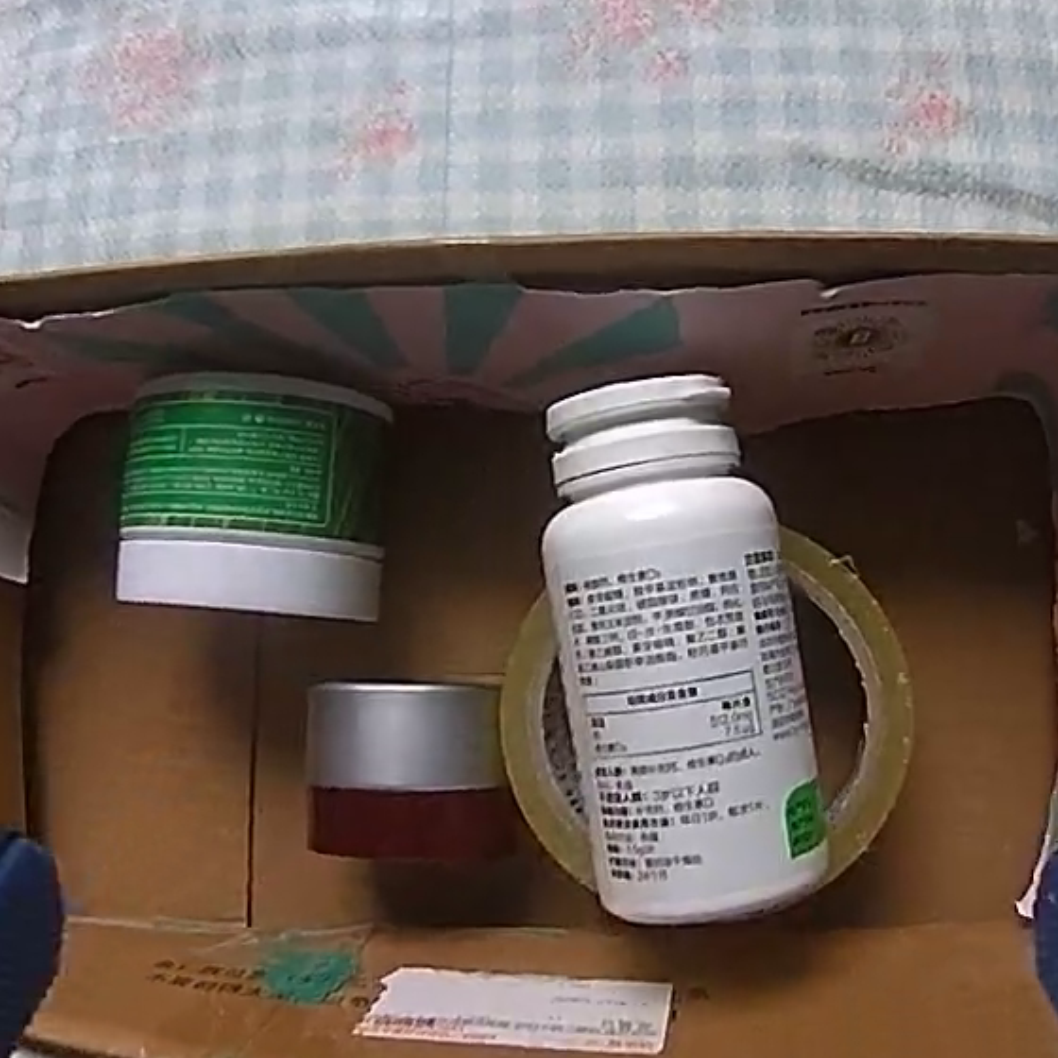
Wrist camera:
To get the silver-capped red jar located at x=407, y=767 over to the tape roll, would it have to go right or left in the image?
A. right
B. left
A. right

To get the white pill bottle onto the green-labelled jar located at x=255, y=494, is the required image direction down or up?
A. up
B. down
A. up

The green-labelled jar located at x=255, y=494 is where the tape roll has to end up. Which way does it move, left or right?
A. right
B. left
B. left

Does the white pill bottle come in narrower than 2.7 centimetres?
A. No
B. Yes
A. No

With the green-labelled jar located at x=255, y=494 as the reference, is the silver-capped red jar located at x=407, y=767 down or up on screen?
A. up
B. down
B. down

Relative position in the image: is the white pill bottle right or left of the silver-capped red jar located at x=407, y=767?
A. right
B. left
A. right

